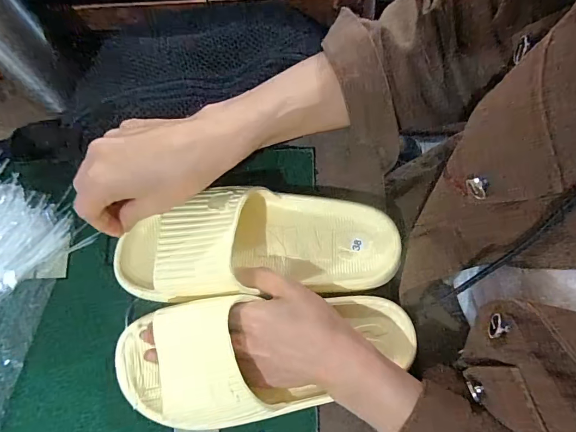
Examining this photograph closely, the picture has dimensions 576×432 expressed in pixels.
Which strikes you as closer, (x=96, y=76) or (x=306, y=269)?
(x=306, y=269)

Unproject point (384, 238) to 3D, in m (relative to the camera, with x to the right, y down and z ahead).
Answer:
(0.087, 0.021, 0.338)

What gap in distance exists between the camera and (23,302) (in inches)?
14.60

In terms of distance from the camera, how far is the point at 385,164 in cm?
37.3

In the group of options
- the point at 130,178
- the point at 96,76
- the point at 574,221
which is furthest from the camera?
the point at 96,76

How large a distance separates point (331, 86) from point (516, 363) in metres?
0.234

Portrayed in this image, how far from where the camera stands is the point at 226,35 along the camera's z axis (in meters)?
0.417

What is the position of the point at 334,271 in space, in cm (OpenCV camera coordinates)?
(4.2, 5.0, 33.7)

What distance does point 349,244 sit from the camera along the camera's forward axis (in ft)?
1.140

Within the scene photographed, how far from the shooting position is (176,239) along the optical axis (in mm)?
327

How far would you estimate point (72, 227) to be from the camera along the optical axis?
15.29 inches

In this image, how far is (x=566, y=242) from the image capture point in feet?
0.693

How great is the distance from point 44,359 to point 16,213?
135mm

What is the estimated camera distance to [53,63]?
40.6 cm

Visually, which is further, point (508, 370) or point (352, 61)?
point (352, 61)

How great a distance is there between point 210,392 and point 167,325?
0.212 feet

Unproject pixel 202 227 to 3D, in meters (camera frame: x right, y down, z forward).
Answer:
(-0.067, 0.011, 0.319)

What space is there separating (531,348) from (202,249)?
23.7cm

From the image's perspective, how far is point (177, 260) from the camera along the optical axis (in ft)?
1.048

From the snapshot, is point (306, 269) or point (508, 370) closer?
point (508, 370)

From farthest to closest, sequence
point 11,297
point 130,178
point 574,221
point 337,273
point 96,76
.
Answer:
point 96,76, point 11,297, point 337,273, point 130,178, point 574,221

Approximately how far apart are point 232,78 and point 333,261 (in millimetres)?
242
